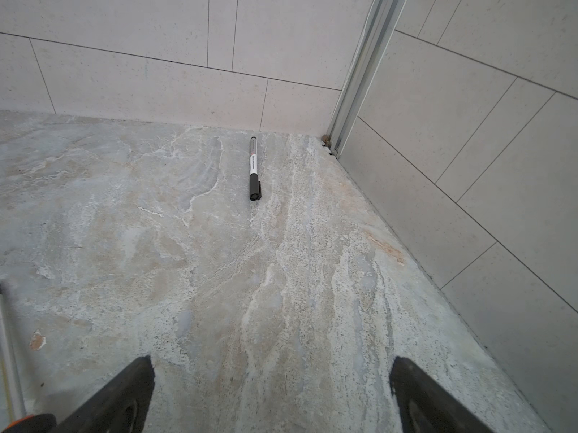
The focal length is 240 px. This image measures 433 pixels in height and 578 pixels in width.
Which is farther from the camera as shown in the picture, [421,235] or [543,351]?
[421,235]

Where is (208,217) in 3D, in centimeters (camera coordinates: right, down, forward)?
(-8.7, 0.2, 25.3)

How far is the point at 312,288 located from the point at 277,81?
0.333 m

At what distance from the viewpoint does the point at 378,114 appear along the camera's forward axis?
409 millimetres

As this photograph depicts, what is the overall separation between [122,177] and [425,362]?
34.3 centimetres

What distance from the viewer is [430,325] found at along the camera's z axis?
23.0cm

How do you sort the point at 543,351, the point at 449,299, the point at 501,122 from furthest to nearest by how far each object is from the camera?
the point at 449,299 > the point at 501,122 > the point at 543,351

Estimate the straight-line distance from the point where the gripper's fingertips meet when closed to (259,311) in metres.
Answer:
0.104

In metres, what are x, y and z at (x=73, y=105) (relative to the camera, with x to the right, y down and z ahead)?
(-0.314, -0.151, 0.339)

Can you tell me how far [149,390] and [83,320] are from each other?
0.116m

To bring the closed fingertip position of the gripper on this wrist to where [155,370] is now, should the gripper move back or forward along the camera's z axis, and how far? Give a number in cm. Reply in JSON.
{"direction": "forward", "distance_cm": 5.4}

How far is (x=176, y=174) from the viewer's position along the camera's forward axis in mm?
295

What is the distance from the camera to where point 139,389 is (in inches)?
3.01

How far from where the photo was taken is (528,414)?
7.67 inches

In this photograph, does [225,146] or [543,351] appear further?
[225,146]

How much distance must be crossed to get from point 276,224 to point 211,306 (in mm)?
114

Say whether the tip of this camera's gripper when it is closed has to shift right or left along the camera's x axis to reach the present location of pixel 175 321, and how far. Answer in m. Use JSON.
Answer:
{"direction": "left", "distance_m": 0.076}

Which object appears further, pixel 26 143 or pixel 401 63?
pixel 401 63

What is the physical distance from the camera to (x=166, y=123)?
383 millimetres

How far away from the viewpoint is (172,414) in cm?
13.3

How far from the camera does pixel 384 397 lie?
172 millimetres

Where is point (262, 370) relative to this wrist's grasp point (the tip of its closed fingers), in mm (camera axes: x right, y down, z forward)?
(-11, 45, 71)

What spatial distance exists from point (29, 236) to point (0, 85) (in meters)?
0.269

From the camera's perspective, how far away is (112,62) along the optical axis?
1.083 ft

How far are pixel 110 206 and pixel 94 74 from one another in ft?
0.735

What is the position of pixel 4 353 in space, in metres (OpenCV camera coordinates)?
(-0.170, 0.076, 0.130)

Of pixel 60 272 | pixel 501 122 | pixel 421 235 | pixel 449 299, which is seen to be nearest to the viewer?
pixel 60 272
